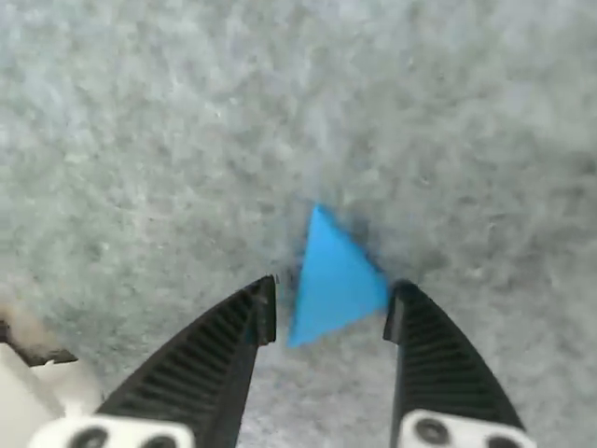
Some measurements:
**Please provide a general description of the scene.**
The photo shows a mottled grey surface with a small blue triangular piece resting on it. Two dark gripper fingers reach in from the lower edge, one on either side of the piece. A pale object is partly visible in the lower left corner.

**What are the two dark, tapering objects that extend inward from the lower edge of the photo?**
They are the fingers of a gripper.

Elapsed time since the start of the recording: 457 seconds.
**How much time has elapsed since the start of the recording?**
A total of 457 seconds has elapsed since the start of the recording.

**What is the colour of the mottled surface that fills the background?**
The mottled surface is grey.

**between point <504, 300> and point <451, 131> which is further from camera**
point <504, 300>

